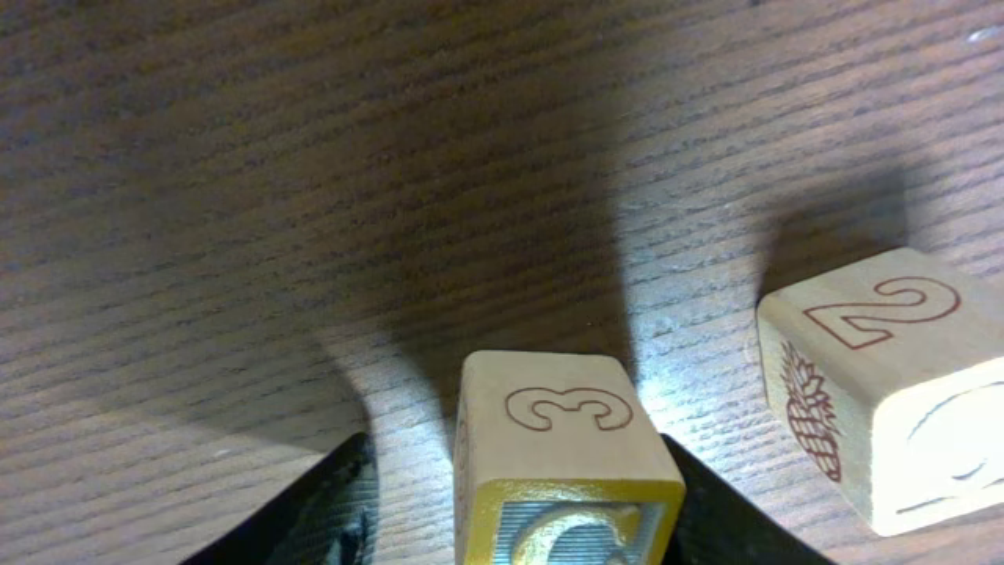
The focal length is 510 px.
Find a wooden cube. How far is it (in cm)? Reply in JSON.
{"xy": [883, 330], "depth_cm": 7.5}
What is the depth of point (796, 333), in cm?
8.3
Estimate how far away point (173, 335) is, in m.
0.08
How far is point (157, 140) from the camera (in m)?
0.07
